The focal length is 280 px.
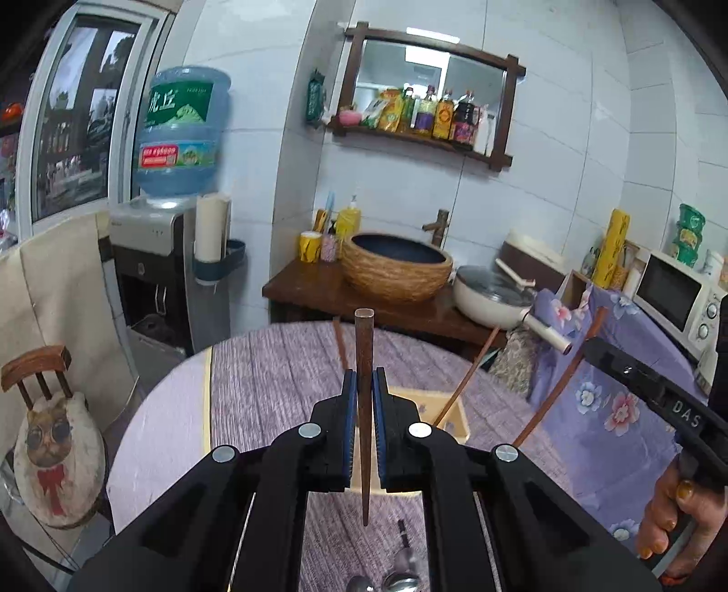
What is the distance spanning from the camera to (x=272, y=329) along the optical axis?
2.070 ft

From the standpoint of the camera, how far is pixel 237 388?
1.464 ft

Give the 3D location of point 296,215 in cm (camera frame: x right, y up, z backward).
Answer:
(-25.5, 33.9, -98.8)

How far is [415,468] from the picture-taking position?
0.213 feet

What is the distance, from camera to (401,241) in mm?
1076

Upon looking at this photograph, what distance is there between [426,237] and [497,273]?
0.34 m

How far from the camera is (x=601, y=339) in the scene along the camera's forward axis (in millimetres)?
133

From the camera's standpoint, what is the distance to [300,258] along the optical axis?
108.7 cm

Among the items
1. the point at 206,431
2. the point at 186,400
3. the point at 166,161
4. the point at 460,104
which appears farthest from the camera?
the point at 460,104

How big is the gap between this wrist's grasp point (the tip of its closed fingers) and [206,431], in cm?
36.7

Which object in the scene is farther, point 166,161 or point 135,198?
point 135,198

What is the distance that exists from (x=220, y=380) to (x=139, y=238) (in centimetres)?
47.9

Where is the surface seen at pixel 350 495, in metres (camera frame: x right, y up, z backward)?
(-0.020, -0.259, -0.318)

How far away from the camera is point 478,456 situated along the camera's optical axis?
6.8cm

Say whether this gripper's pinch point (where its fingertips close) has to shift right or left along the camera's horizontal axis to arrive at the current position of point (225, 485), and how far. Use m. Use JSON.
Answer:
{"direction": "left", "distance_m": 0.034}

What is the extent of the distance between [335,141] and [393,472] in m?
1.21

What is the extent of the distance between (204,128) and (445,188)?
3.021 ft

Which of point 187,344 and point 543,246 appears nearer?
point 187,344

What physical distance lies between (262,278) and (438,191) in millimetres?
775

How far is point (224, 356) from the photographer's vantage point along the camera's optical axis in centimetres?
51.0

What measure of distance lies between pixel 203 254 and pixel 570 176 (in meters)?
1.47

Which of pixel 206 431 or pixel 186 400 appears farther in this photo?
pixel 186 400

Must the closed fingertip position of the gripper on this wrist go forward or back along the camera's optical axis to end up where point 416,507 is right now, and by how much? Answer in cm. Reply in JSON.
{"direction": "forward", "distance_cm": 17.9}

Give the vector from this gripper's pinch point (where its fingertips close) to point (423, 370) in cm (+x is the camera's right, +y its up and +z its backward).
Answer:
(13.0, -10.9, -46.7)

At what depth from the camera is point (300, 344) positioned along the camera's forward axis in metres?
0.60

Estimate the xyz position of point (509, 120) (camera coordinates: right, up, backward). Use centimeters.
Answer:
(59.5, 75.8, -84.6)

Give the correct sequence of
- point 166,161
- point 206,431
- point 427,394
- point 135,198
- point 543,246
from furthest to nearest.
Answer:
point 543,246 > point 135,198 > point 166,161 > point 206,431 > point 427,394
